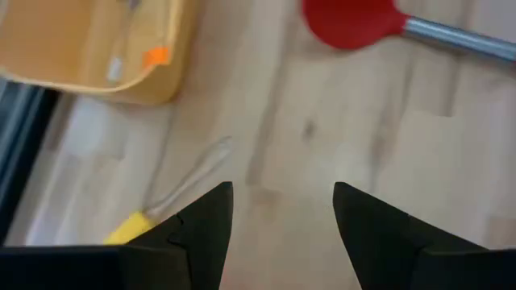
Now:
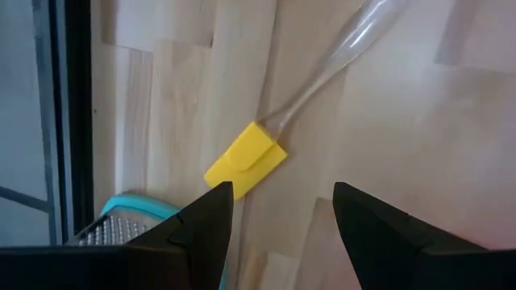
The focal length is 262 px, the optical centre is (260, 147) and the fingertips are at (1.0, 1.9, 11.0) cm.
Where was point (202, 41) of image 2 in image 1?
[116, 155]
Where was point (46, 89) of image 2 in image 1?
out of view
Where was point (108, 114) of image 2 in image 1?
[36, 199]
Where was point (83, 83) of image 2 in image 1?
[24, 175]
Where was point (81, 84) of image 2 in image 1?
[21, 176]
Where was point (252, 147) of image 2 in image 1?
[133, 227]
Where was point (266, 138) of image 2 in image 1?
[143, 223]
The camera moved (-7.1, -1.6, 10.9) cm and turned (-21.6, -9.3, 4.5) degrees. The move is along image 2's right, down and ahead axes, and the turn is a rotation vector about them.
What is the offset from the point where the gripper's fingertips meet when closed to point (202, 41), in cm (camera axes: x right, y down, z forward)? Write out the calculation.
Match in image 1: (116, 155)
Lens distortion: small
Corrected for the turn = (116, 155) rotated by (21.6, 9.3, -4.5) degrees = (159, 65)
Parallax in x = 159 - 202 = -43 px
Pixels from centre = 159 - 260 = -101 px
Depth = (focal length · move right - pixels from centre · move ahead) / parallax = (262 · (-7.1) - (-101) · 10.9) / (-43) = (-1860.2 - (-1100.9)) / (-43) = -759.3 / (-43) = 17.7 cm
Right of the camera = (x - centre x) · depth / focal length = (202 - 260) · 17.7 / 262 = -3.9 cm
Down from the camera = (y - centre y) · depth / focal length = (41 - 147) · 17.7 / 262 = -7.2 cm
From the fingertips = (right, down, depth) - fingertips = (-3.9, -7.2, 17.7) - (1.0, 1.9, 11.0) = (-4.9, -9.1, 6.7) cm
Between the fingers? no
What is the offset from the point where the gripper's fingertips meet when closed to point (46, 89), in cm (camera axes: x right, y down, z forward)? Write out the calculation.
Match in image 1: out of view, so can't triangulate
Estimated depth ≈ 19.1 cm
Right of the camera ≈ -15.8 cm
Down from the camera ≈ -4.3 cm
From the fingertips = (right, down, depth) - fingertips = (-15.8, -4.3, 19.1) - (1.0, 1.9, 11.0) = (-16.8, -6.2, 8.1) cm
Between the fingers? no
